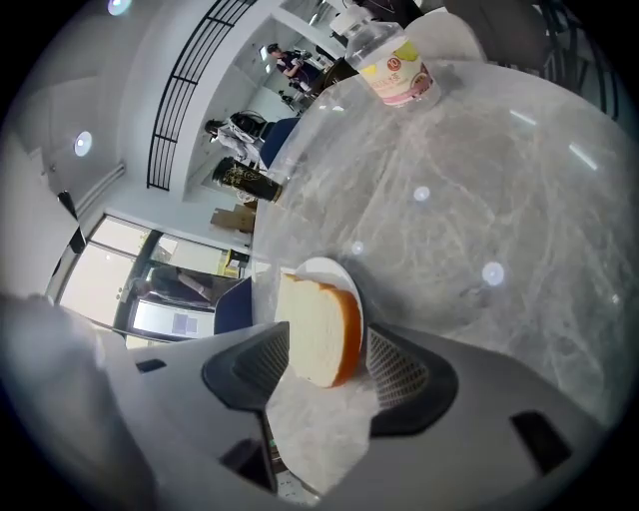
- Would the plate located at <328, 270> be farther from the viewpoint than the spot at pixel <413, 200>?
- Yes
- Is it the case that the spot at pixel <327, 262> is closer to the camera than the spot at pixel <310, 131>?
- Yes
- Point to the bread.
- <318, 334>
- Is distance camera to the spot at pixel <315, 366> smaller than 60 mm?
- No
